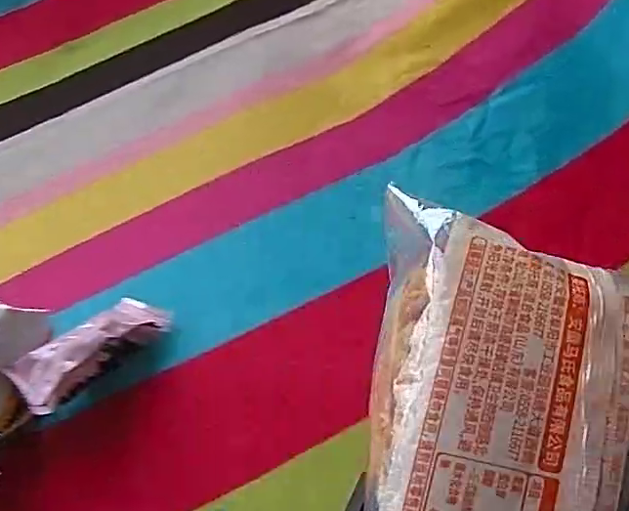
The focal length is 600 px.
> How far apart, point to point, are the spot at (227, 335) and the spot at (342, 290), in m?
about 0.060 m
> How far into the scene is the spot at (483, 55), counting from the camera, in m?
about 0.353 m
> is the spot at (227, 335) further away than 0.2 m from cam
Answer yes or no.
yes
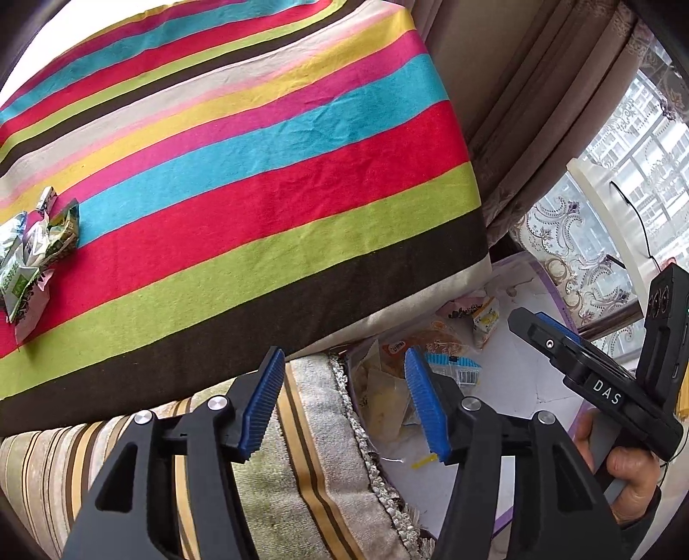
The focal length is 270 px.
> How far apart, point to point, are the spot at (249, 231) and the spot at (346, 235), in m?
about 0.076 m
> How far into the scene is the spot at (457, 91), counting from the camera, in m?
about 0.509 m
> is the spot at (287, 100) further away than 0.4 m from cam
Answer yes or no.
no
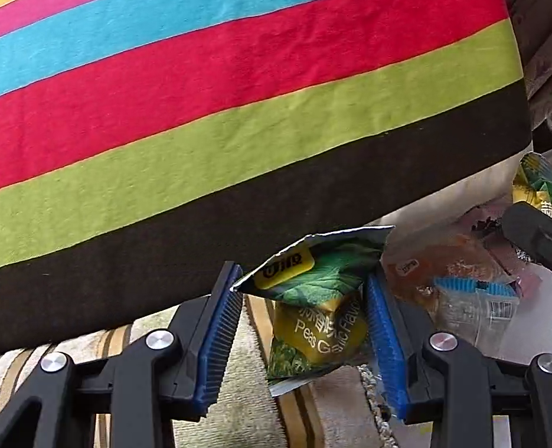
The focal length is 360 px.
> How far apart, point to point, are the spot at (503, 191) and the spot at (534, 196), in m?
about 0.076 m
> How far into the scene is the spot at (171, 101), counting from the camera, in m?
about 0.187 m
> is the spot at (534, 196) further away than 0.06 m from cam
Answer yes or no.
yes
